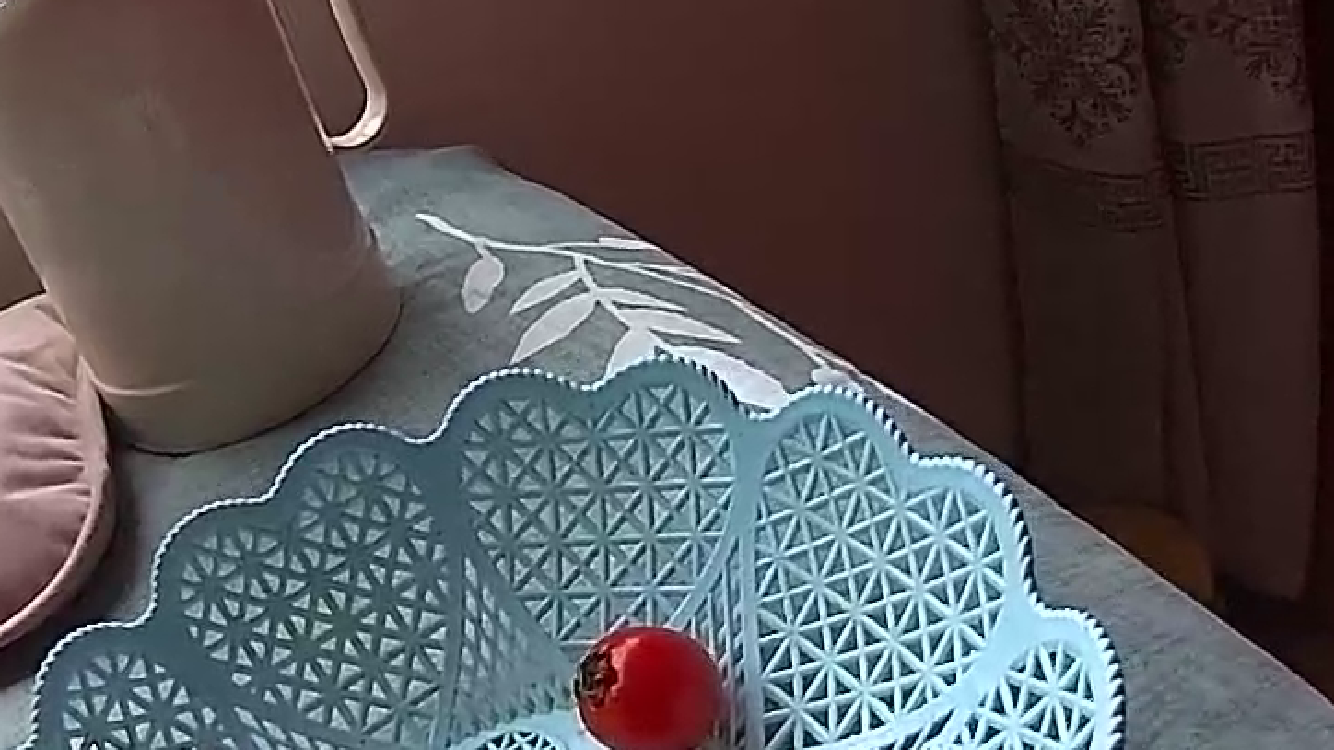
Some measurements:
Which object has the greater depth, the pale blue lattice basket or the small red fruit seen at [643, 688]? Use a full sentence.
Ranking the pale blue lattice basket and the small red fruit seen at [643, 688] by depth, the farther comes out as the pale blue lattice basket.
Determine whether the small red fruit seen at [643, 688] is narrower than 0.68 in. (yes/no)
no
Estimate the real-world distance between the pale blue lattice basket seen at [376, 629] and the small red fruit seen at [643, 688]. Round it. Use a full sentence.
As the crow flies, the pale blue lattice basket seen at [376, 629] to the small red fruit seen at [643, 688] is 3 in.
